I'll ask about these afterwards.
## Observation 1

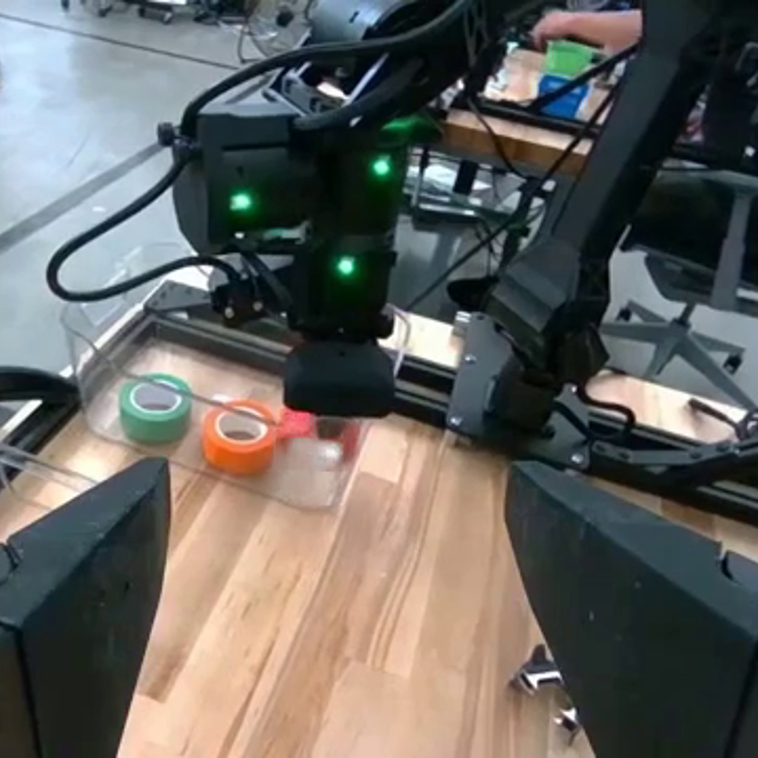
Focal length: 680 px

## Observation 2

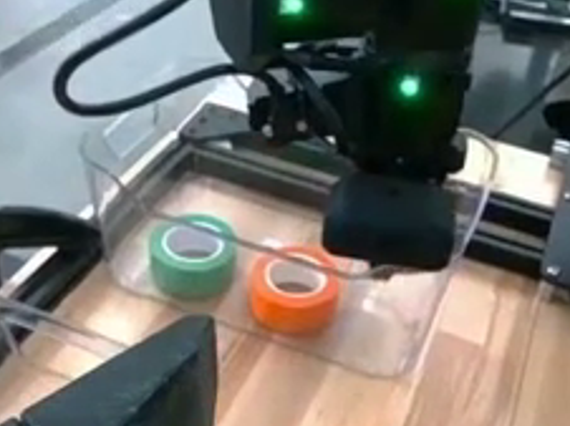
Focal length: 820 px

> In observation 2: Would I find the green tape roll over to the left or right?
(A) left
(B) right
A
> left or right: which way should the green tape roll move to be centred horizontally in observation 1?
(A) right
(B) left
A
